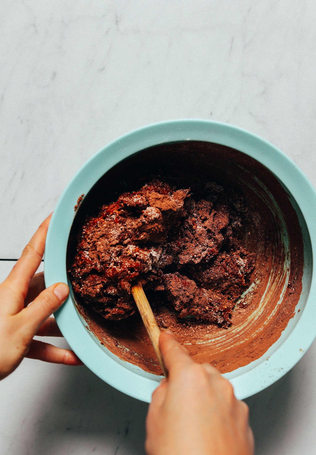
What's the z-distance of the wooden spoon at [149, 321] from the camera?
Around 0.320 meters.
